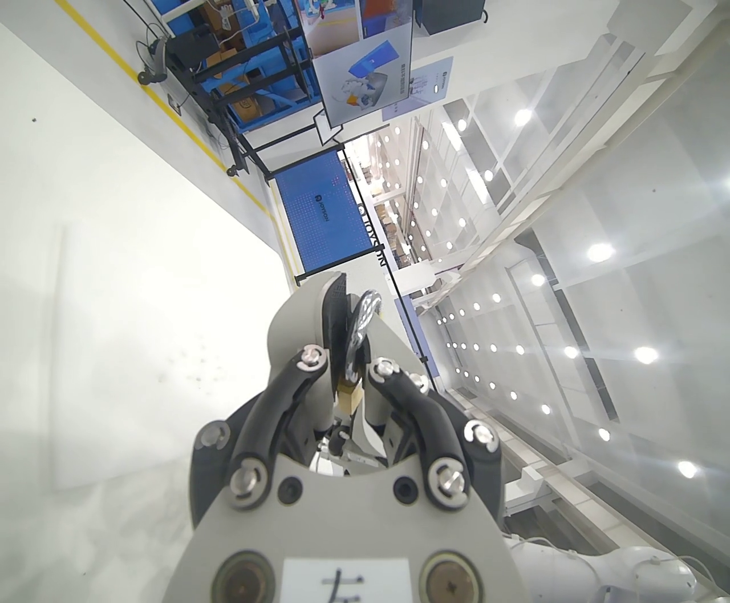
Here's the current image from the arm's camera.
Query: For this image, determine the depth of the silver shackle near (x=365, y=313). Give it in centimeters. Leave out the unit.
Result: 15
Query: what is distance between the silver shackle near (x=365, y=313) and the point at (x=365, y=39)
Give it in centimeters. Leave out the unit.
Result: 241
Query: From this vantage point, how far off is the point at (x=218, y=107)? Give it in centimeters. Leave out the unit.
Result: 217
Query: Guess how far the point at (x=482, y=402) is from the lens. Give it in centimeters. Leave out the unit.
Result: 813
